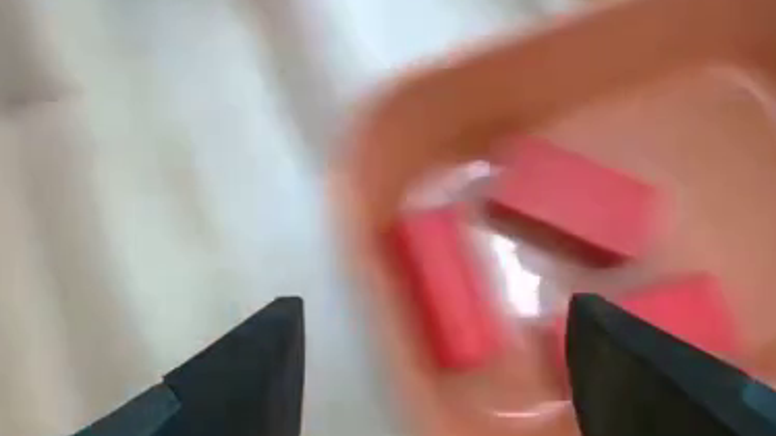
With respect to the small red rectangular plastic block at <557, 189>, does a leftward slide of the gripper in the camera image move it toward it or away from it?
away from it
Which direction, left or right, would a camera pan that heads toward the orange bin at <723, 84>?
right
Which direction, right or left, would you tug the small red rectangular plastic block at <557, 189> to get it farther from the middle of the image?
right
